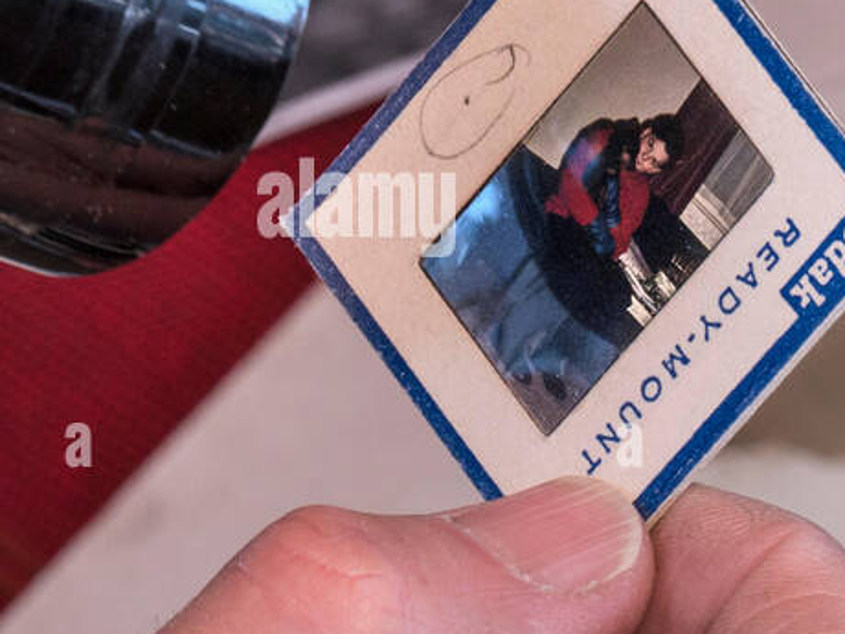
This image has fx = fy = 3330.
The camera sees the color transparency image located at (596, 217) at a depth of 34 centimeters.
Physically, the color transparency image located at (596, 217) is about 4 centimeters in length.
